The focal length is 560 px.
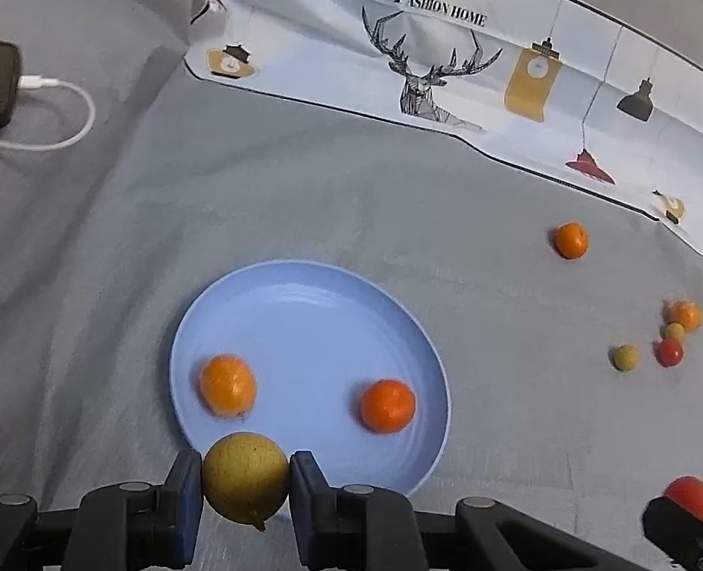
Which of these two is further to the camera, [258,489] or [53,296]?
[53,296]

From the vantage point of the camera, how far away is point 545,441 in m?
0.420

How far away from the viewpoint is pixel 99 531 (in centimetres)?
7.6

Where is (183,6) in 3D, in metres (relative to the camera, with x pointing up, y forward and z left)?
(0.248, 0.425, 0.136)

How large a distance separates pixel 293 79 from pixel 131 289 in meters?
0.352

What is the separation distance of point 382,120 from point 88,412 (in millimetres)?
442

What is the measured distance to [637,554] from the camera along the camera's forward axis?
381mm

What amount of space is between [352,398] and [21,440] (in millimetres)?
219

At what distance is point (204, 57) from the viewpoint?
0.571 metres

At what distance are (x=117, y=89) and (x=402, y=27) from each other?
40.4cm

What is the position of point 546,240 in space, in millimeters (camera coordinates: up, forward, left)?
(51, 574, -213)

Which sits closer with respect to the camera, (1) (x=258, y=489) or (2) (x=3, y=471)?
(1) (x=258, y=489)

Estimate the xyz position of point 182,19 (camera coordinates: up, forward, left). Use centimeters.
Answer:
(23.9, 43.4, 13.9)

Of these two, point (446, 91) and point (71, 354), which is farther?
point (446, 91)

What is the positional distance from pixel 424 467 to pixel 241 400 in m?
0.128

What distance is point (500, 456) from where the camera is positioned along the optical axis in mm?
397

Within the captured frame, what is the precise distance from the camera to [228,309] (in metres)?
0.380

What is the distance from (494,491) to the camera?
377 mm

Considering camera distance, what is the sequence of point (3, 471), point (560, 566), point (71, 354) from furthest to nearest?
point (71, 354) → point (3, 471) → point (560, 566)

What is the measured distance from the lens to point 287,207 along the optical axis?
1.562ft

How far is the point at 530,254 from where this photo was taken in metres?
0.550

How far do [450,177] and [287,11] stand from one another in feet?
0.918

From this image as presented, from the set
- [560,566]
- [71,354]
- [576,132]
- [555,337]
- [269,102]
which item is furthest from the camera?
[576,132]
